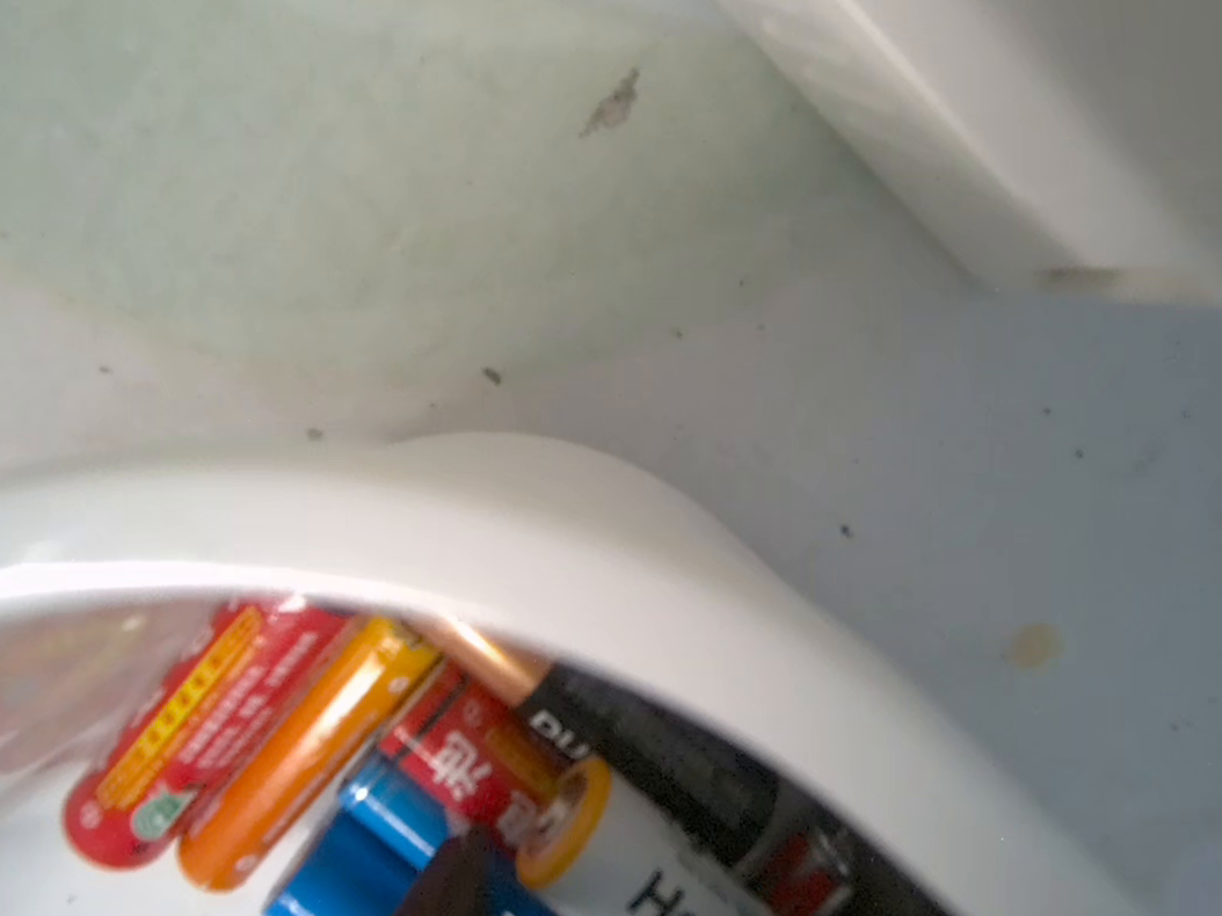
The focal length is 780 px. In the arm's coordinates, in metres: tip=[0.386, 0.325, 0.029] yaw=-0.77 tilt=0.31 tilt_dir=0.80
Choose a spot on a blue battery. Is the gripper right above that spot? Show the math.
Blue battery: pixel (353, 879)
Spot straight below the gripper: (651, 853)
Error right in the image ≈ -0.036 m
Error up in the image ≈ -0.002 m
Image right, in the arm's axes = (cos(yaw), sin(yaw)) = (cos(-0.77), sin(-0.77)) = (0.718, -0.696)
Image up, in the arm's axes = (-sin(yaw), cos(yaw)) = (0.696, 0.718)
Move = error right × image right + error up × image up = -0.036 × (0.718, -0.696) + (-0.002) × (0.696, 0.718) = (-0.027, 0.024) m
Goal = tip + move = (0.386, 0.325) + (-0.027, 0.024) = (0.359, 0.349) m
Distance to move = √((-0.027)² + 0.024²) = 0.036 m
Lined up (within 0.02 m)? 0.036 ≥ 0.02, so no
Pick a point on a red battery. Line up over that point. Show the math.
Red battery: pixel (260, 653)
Spot straight below the gripper: (651, 853)
Error right in the image ≈ -0.045 m
Error up in the image ≈ 0.025 m
Image right, in the arm's axes = (cos(yaw), sin(yaw)) = (cos(-0.77), sin(-0.77)) = (0.718, -0.696)
Image up, in the arm's axes = (-sin(yaw), cos(yaw)) = (0.696, 0.718)
Move = error right × image right + error up × image up = -0.045 × (0.718, -0.696) + 0.025 × (0.696, 0.718) = (-0.015, 0.049) m
Goal = tip + move = (0.386, 0.325) + (-0.015, 0.049) = (0.371, 0.374) m
Distance to move = √((-0.015)² + 0.049²) = 0.051 m
Lined up before the move (within 0.02 m)? 0.051 ≥ 0.02, so no
